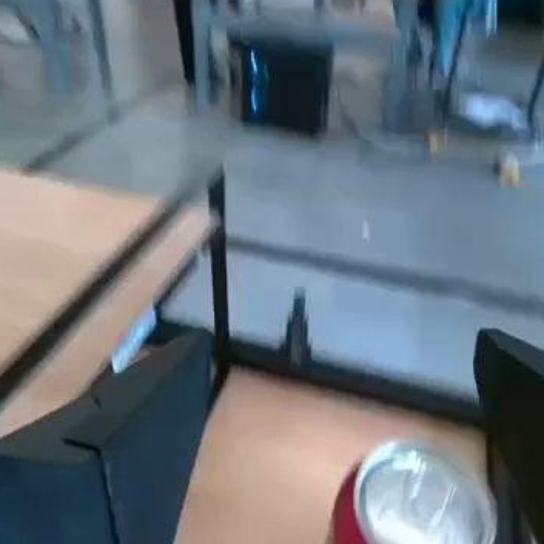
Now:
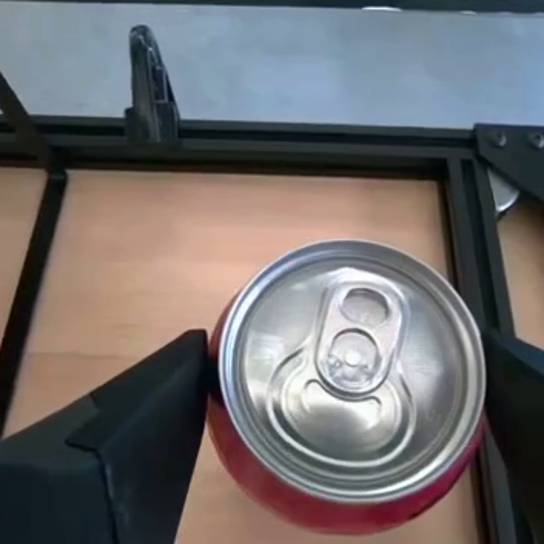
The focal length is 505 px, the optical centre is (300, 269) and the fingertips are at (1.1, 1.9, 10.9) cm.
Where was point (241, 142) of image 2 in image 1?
[349, 377]
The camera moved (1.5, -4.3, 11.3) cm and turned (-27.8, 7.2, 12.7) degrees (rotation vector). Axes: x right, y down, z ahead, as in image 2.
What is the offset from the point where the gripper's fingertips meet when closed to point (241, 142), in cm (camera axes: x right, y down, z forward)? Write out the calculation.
In image 1: (349, 377)
Lens distortion: small
With the camera's turn undone = (349, 377) rotated by (27.8, -7.2, -12.7) degrees = (280, 122)
Parallax in x = 280 − 241 = 39 px
Pixels from centre = 280 − 300 = -20 px
Depth = (focal length × move right − pixels from centre × move ahead) ÷ parallax = (505 × 1.5 − (-20) × 11.3) ÷ 39 = (757.5 − (-226)) ÷ 39 = 983.5 ÷ 39 = 25.2 cm
Right of the camera = (x − centre x) × depth ÷ focal length = (241 − 300) × 25.2 ÷ 505 = -2.9 cm
Down from the camera = (y − centre y) × depth ÷ focal length = (142 − 269) × 25.2 ÷ 505 = -6.3 cm
Offset = (right, down, depth) − fingertips = (-2.9, -6.3, 25.2) − (1.1, 1.9, 10.9) = (-4.0, -8.2, 14.3) cm
Would the fingertips close on that exact spot? no
